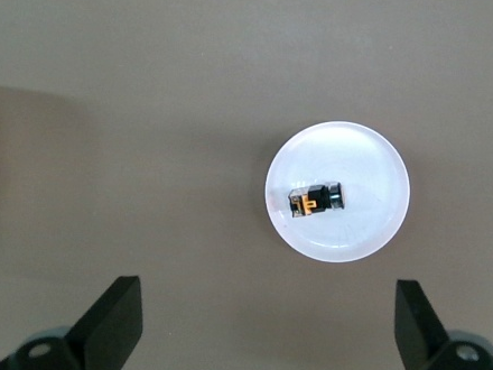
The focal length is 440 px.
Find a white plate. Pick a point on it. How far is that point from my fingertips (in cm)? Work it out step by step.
Where the fingertips would meet: pixel (272, 290), depth: about 16.4 cm
White plate: pixel (344, 153), depth: about 56.6 cm
Forward = object depth - fingertip depth = 56.6 - 16.4 = 40.2 cm
Right of the fingertips: about 6.8 cm
Down from the fingertips: about -3.4 cm
Distance = sqrt(forward^2 + right^2 + down^2) = sqrt(40.2^2 + 6.8^2 + (-3.4)^2) = 40.9 cm
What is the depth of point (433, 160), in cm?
57.0
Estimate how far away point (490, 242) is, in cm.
58.1
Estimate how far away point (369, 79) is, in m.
0.559
